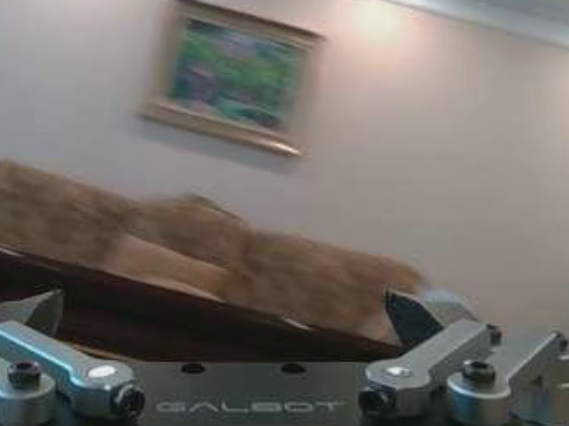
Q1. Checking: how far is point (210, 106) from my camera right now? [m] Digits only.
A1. 3.28

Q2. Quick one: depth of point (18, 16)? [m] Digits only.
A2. 3.14

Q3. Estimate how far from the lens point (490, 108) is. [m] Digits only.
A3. 3.60

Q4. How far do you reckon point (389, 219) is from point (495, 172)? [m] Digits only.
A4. 0.61

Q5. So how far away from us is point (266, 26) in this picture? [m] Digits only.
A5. 3.39

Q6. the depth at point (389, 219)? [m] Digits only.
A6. 3.38

